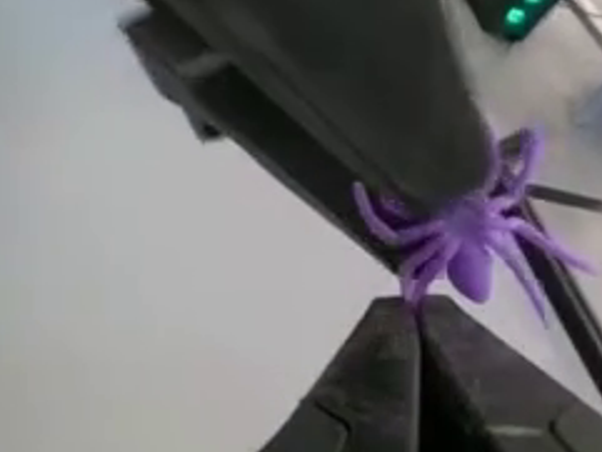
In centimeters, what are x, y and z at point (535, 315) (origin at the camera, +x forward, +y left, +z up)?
(51.1, -14.9, -5.7)

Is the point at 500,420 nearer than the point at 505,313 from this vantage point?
Yes

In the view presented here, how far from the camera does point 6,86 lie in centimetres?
36.8

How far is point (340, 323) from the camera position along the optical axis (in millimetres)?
402

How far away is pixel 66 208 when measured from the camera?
347 mm

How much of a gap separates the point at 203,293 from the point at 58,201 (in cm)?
7.4

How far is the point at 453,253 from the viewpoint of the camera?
0.123m

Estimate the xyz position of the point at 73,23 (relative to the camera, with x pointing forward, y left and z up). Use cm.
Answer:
(42.2, 11.8, 10.5)

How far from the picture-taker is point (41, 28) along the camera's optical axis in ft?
1.327

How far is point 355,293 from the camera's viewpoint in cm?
42.2

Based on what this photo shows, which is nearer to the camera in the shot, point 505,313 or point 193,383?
point 193,383

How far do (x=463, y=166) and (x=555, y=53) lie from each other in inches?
143.73

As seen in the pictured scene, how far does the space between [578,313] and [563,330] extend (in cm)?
1.6

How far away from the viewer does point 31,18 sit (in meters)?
0.404

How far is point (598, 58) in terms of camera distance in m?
3.820

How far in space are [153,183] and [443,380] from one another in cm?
31.8

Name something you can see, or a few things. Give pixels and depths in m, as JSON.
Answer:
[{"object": "small purple spider", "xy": [470, 240], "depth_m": 0.123}]

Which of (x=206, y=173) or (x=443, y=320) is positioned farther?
(x=206, y=173)
